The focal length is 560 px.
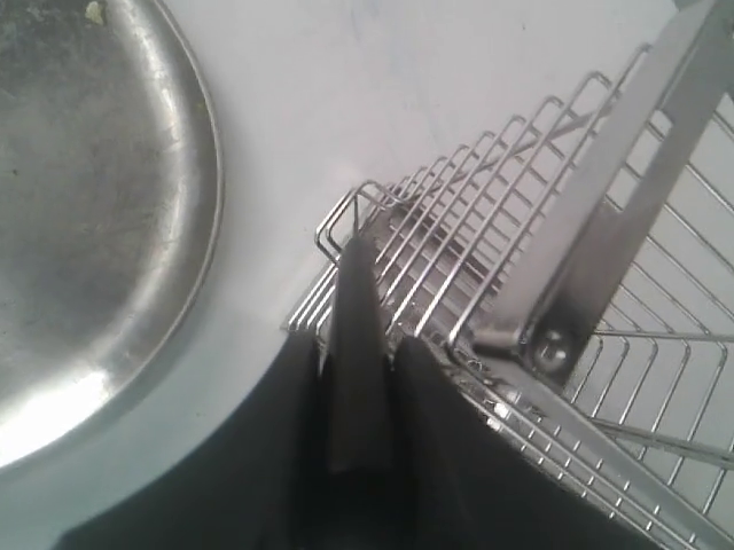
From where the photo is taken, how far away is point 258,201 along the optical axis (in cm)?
30.0

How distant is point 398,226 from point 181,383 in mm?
141

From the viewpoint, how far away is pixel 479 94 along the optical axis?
0.356m

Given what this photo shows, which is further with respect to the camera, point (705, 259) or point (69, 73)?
point (705, 259)

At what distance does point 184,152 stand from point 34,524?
17.9 cm

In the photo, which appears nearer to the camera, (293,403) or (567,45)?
(293,403)

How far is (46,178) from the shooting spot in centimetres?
26.1

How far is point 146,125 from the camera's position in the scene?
278mm

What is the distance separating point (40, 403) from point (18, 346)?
0.027m

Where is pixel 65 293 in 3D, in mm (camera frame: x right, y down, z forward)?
(-136, 19, 259)

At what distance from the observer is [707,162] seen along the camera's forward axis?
415 mm

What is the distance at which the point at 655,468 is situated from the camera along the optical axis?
363mm

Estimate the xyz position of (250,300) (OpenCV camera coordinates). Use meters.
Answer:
(-0.060, 0.026, 0.292)

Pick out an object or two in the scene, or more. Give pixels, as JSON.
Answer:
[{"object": "blade", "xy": [356, 298]}]

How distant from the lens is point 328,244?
0.311 m

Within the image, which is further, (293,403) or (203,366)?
(203,366)

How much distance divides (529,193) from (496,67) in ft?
0.274

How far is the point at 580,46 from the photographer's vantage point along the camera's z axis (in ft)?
1.275
